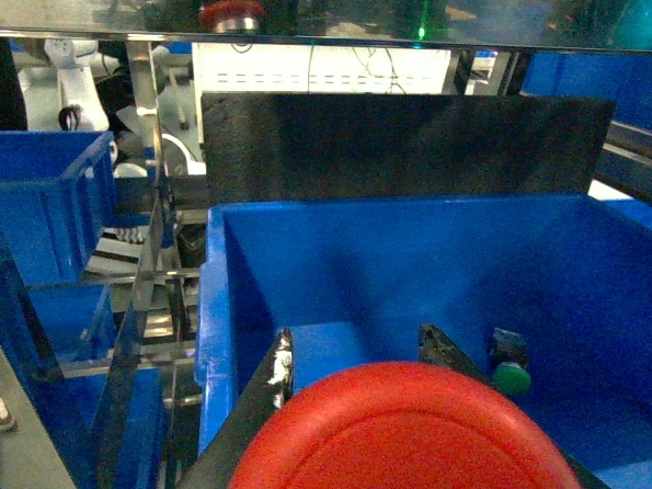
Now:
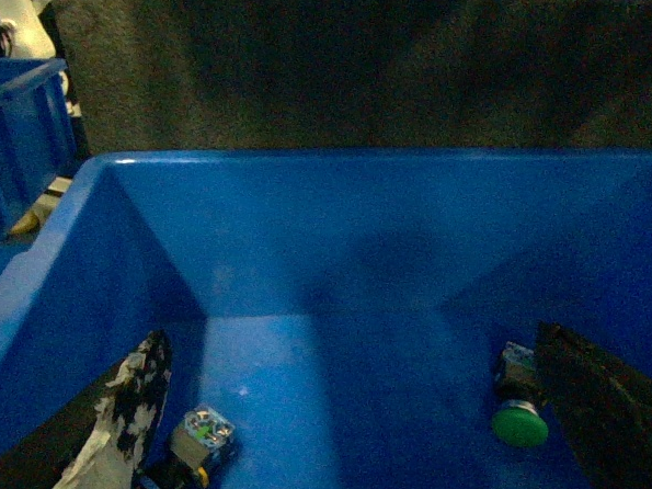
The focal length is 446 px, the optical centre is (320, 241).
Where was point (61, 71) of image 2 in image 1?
[112, 142]
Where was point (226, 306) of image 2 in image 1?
[293, 317]
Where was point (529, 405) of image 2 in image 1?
[517, 364]
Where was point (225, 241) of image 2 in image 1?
[295, 263]
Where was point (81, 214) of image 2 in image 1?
[227, 240]
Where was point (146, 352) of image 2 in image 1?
on the gripper
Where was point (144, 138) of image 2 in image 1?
[245, 193]
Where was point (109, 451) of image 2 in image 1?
on the gripper
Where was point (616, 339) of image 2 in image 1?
[568, 324]
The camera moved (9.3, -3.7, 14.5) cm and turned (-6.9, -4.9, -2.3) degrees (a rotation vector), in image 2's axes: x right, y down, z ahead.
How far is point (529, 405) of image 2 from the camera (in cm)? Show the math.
Same point in image 1: (517, 364)
Lens distortion: small
Corrected for the turn = (517, 364) rotated by (6.9, 4.9, 2.3) degrees = (554, 320)
Disparity in y = 320 - 405 = -85 px
Pixels from centre = 320 - 241 = 79 px
Depth = (focal length * move down - pixels from centre * move ahead) / disparity = (446 * (-3.7) - 79 * 14.5) / (-85) = (-1650.2 - 1145.5) / (-85) = -2795.7 / (-85) = 32.9 cm
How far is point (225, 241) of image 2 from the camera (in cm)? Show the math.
Same point in image 1: (295, 263)
Lens distortion: small
Corrected for the turn = (295, 263) rotated by (6.9, 4.9, 2.3) degrees = (333, 209)
Disparity in x = 333 - 225 = 108 px
Pixels from centre = 333 - 320 = 13 px
Depth = (focal length * move right - pixels from centre * move ahead) / disparity = (446 * 9.3 - 13 * 14.5) / 108 = (4147.8 - 188.5) / 108 = 3959.3 / 108 = 36.7 cm
